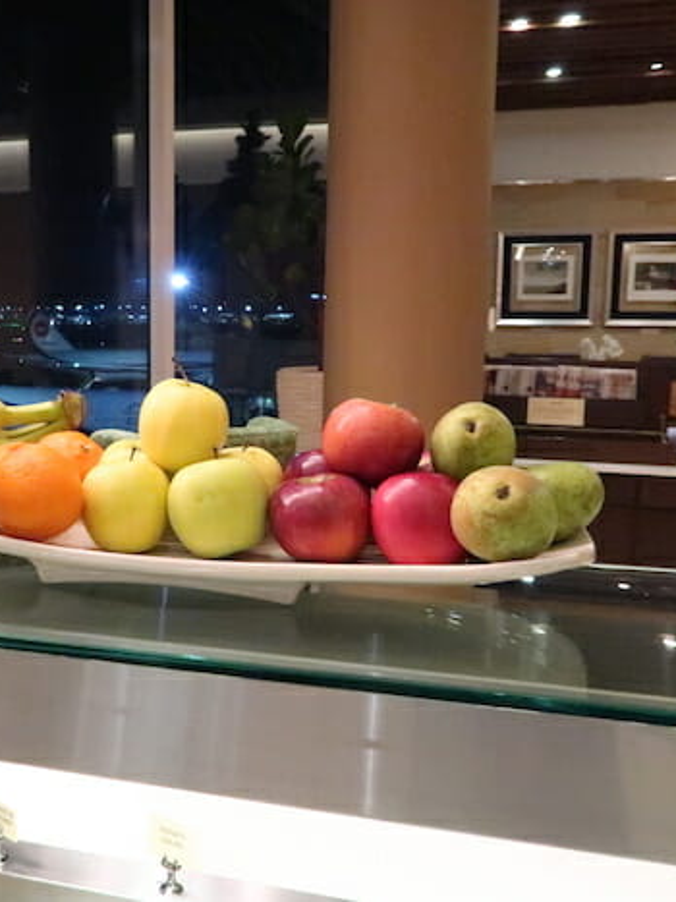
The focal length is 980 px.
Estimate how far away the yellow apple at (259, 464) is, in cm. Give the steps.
Edge pixels: (221, 448), (276, 489)
True size ≈ 6.1 cm
Apparent size = √((276 - 221)² + (489 - 448)²) = 69 px
Depth = focal length · true size / apparent size = 980 · 6.1 / 69 = 86.6 cm
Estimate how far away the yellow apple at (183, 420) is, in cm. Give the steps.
Edge pixels: (175, 378), (175, 473)
True size ≈ 8.0 cm
Apparent size = 473 - 378 = 95 px
Depth = focal length · true size / apparent size = 980 · 8.0 / 95 = 82.5 cm
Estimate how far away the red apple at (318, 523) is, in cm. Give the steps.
Edge pixels: (268, 517), (370, 517)
True size ≈ 7.9 cm
Apparent size = 370 - 268 = 102 px
Depth = focal length · true size / apparent size = 980 · 7.9 / 102 = 75.9 cm
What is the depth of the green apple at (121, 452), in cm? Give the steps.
Edge pixels: (100, 455), (140, 450)
True size ≈ 3.6 cm
Apparent size = √((140 - 100)² + (455 - 450)²) = 40 px
Depth = focal length · true size / apparent size = 980 · 3.6 / 40 = 88.2 cm
